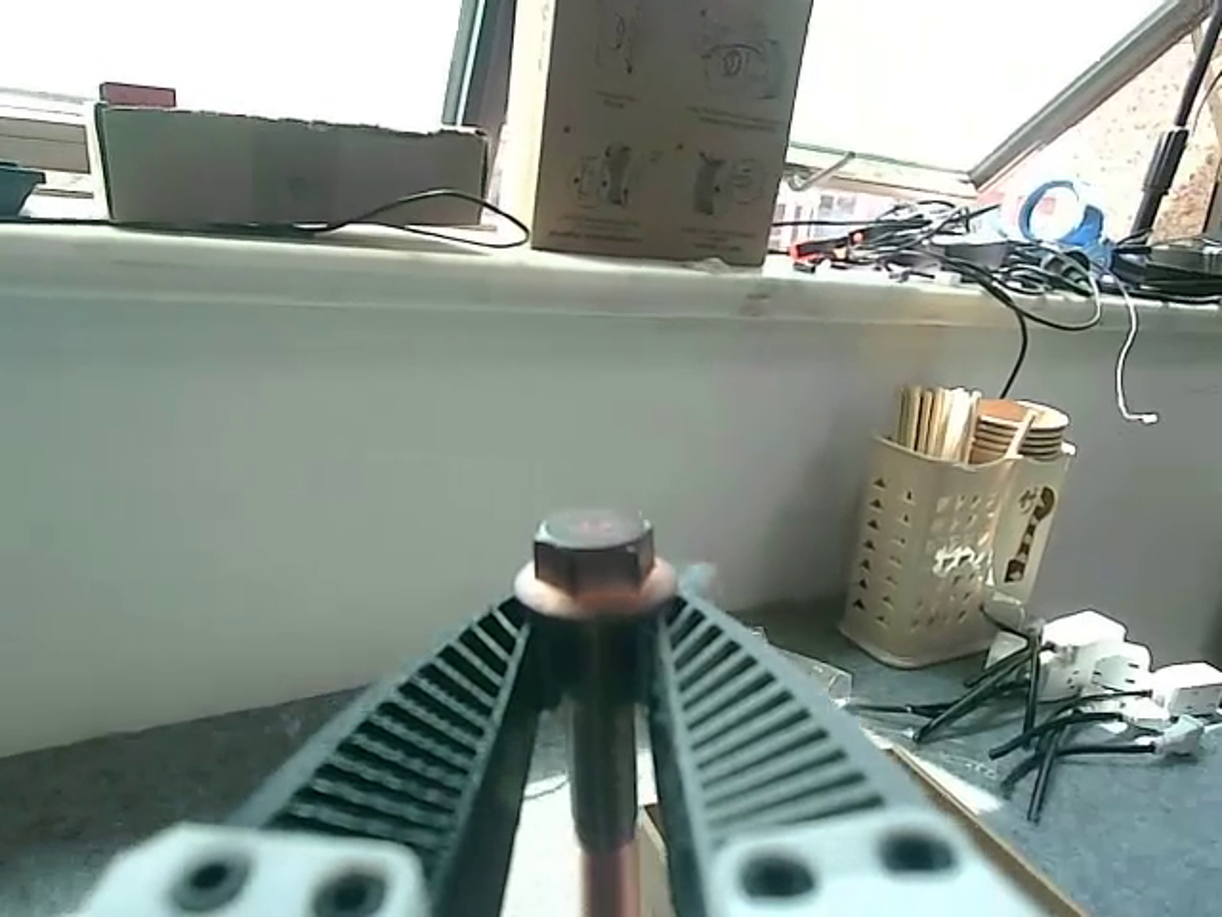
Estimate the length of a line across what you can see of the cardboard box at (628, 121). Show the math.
Physical span ≈ 19.3 cm
Opposite edges: (508, 112), (786, 133)
Span in the image = √((786 - 508)² + (133 - 112)²) = 279 px
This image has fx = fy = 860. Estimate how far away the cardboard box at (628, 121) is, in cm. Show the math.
Depth = focal length · physical span / span in the image = 860 · 19.3 / 279 = 59.5 cm
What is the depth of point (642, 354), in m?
0.556
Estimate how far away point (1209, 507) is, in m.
0.958
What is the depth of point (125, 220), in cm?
38.1
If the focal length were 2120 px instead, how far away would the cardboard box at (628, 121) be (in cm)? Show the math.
Depth = focal length · physical span / span in the image = 2120 · 19.3 / 279 = 146.7 cm
